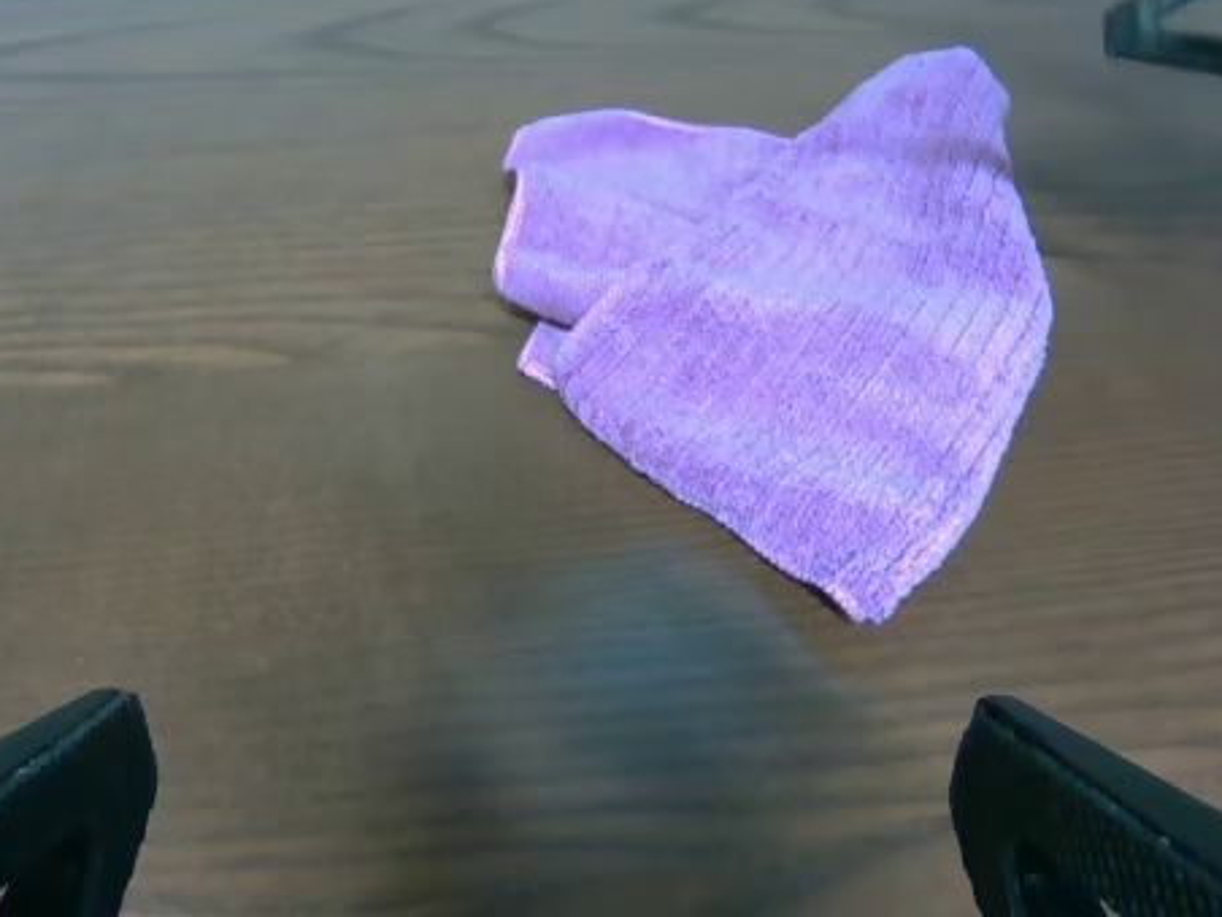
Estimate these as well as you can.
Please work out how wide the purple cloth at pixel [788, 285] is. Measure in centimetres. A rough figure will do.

18

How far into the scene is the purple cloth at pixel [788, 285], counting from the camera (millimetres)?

332

